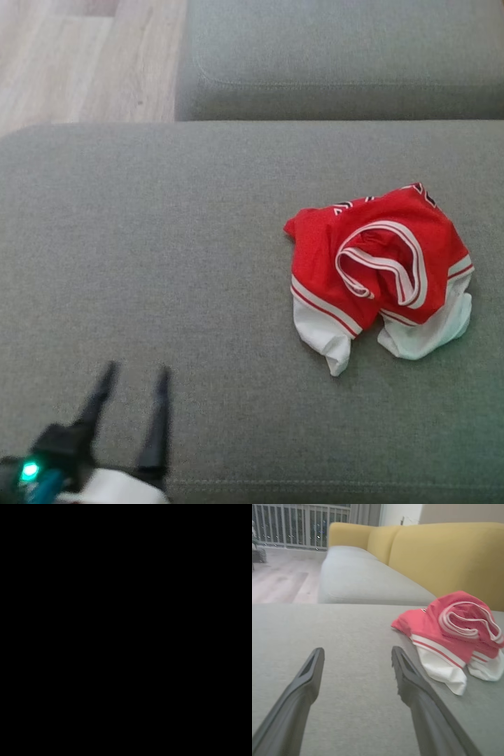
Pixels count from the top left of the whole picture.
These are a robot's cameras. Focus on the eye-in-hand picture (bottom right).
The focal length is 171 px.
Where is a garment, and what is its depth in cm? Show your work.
Location: (453, 635)
Edge pixels: (420, 662), (495, 622)
Size in pixels = √((495 - 420)² + (662 - 622)²) = 85 px
Physical size ≈ 13.5 cm
Distance = focal length × physical size / size in pixels = 171 × 13.5 / 85 = 27.2 cm
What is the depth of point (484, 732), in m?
0.22
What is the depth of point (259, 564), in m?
2.62
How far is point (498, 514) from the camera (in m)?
0.89
